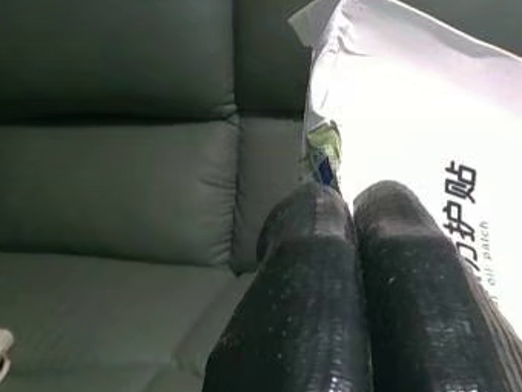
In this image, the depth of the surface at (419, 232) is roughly 7.3 centimeters.
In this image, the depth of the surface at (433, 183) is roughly 12.4 centimeters.
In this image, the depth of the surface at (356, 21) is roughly 13.6 centimeters.
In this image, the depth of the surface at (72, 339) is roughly 84.6 centimeters.
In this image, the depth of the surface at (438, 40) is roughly 13.6 centimeters.
